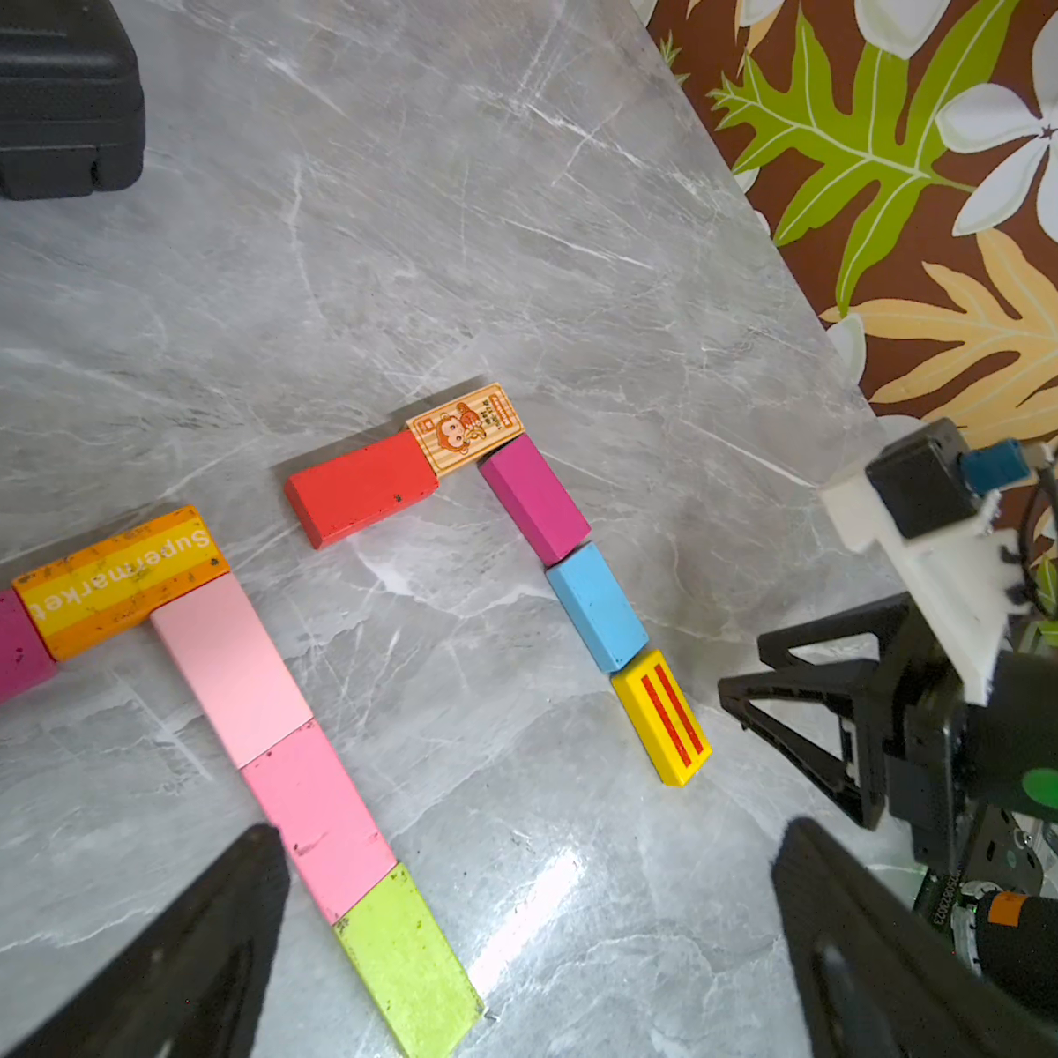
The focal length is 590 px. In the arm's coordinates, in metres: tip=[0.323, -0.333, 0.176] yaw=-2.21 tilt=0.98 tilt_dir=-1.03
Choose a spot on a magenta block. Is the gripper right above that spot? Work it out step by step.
Magenta block: at (535, 498)
Where the gripper would land: (327, 824)
Error right in the image ≈ 0.085 m
Error up in the image ≈ 0.139 m
Image right, in the arm's axes = (cos(yaw), sin(yaw)) = (cos(-2.21), sin(-2.21)) = (-0.597, -0.803)
Image up, in the arm's axes = (-sin(yaw), cos(yaw)) = (0.803, -0.597)
Move = error right * image right + error up * image up = 0.085 * (-0.597, -0.803) + 0.139 * (0.803, -0.597) = (0.061, -0.151) m
New position = tip + move = (0.323, -0.333) + (0.061, -0.151) = (0.384, -0.484) m
Length of the move = sqrt(0.061^2 + (-0.151)^2) = 0.163 m
Lined up (within 0.02 m)? 0.163 >= 0.02, so no
